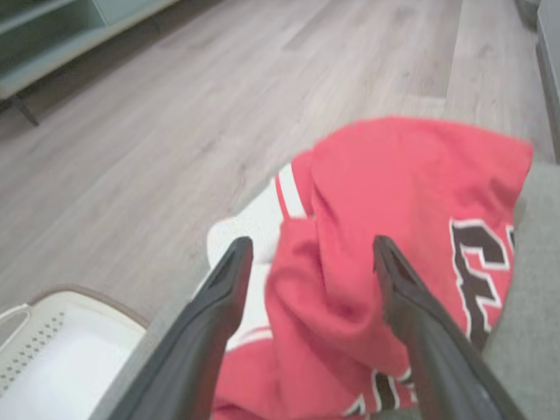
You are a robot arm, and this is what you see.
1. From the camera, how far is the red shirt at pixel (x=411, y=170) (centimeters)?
The red shirt at pixel (x=411, y=170) sits about 17.7 cm away.
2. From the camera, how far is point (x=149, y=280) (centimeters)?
Point (x=149, y=280) sits about 69.9 cm away.
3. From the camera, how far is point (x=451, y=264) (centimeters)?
Point (x=451, y=264) sits about 14.8 cm away.
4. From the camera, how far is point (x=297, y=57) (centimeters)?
Point (x=297, y=57) sits about 135.9 cm away.
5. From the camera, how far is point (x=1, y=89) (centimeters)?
Point (x=1, y=89) sits about 117.8 cm away.
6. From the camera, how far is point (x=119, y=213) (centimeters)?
Point (x=119, y=213) sits about 86.2 cm away.
